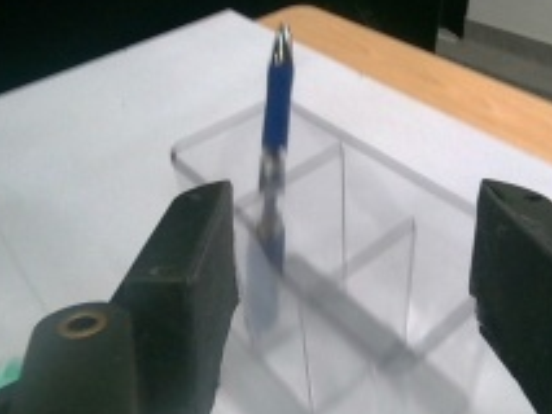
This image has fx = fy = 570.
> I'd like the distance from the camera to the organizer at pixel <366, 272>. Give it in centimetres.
It's roughly 21 centimetres from the lens.
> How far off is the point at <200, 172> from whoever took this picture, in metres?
About 0.24 metres from the camera.
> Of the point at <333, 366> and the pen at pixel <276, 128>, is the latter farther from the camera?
yes
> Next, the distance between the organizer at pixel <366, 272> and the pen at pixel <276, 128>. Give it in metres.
Just about 0.08 metres.
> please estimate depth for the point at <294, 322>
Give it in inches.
That's 8 inches.
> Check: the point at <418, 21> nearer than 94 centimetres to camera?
no
